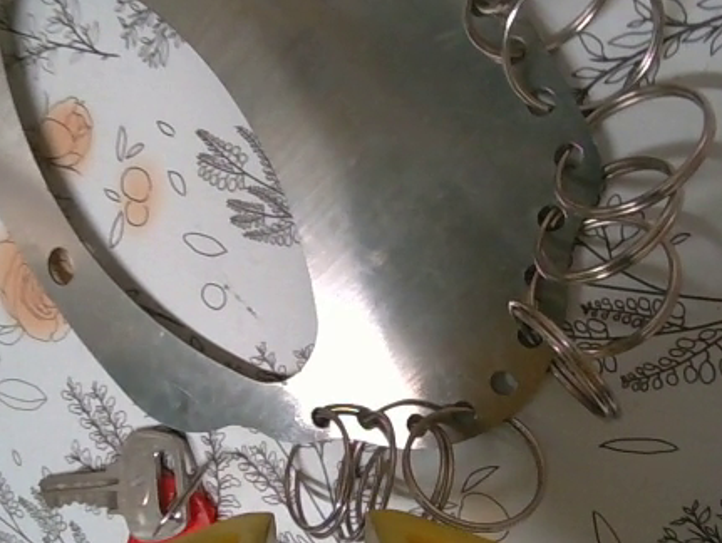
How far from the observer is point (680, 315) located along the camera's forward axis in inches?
4.06

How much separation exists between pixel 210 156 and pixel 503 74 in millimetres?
62

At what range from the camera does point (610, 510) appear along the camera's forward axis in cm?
10.9

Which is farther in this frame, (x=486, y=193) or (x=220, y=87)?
(x=220, y=87)

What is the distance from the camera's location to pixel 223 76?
0.132m

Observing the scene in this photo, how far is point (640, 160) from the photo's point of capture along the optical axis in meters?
0.104

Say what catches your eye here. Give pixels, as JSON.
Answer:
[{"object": "split rings", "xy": [376, 468]}]

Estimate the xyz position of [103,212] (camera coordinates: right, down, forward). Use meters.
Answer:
(-0.061, -0.014, 0.150)

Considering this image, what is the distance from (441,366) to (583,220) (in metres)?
0.035

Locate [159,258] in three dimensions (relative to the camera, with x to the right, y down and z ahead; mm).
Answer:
(-45, -3, 144)

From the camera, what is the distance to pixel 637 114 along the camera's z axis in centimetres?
10.4

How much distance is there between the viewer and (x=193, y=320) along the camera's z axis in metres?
0.142

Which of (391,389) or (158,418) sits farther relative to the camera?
(158,418)

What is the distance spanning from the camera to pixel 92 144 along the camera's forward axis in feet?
0.492

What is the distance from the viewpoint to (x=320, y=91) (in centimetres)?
12.4

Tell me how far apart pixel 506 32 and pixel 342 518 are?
0.095 m

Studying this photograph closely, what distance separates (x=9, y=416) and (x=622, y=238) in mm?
157
